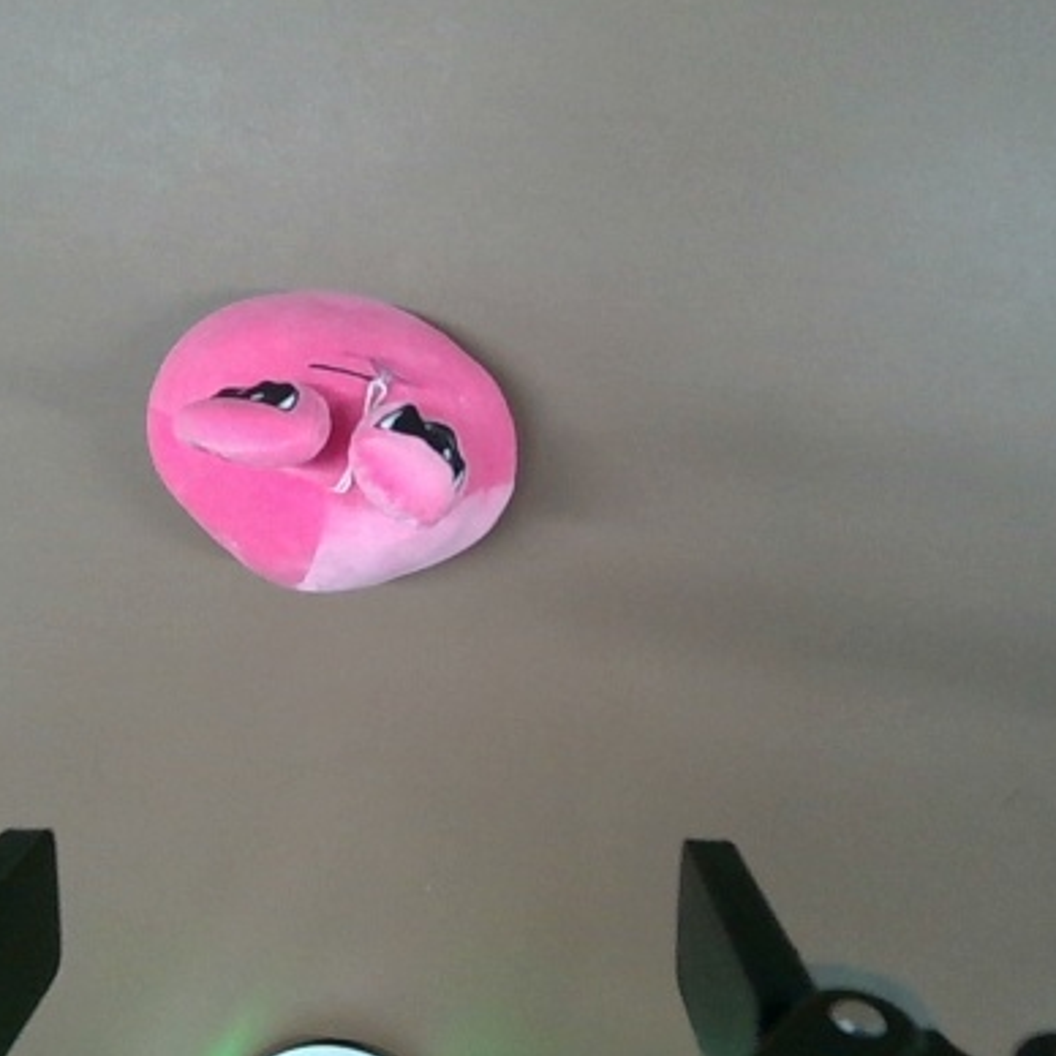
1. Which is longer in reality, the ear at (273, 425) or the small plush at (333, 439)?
small plush
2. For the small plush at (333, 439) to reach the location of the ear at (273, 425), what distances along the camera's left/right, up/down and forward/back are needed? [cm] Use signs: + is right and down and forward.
-2.0, -0.3, -4.0
